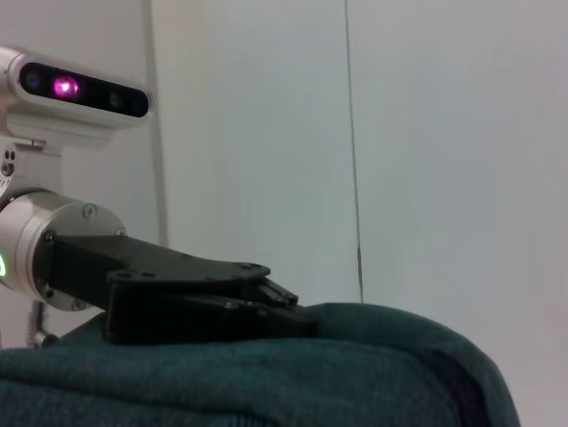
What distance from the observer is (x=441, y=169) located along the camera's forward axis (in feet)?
1.761

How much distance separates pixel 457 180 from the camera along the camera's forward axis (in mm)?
521

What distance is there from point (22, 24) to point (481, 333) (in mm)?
1085

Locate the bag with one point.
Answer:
[265, 390]

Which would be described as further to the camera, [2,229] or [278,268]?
[278,268]

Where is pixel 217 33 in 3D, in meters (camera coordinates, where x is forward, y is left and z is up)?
(0.902, 0.103, 0.276)

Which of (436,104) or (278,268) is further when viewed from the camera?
(278,268)

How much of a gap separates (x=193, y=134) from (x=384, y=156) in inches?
20.46

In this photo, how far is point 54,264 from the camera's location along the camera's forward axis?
29.5 cm

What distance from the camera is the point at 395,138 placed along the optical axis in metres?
0.584

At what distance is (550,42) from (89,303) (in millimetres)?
368

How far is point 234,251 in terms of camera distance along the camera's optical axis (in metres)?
0.946

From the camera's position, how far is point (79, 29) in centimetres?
122.2

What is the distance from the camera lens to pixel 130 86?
0.348 meters

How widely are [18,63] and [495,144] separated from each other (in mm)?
360

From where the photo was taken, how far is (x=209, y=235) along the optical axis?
1036 mm

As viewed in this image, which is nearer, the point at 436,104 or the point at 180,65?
the point at 436,104

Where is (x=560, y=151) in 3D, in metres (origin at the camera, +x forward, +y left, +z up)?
(0.435, -0.206, 0.046)
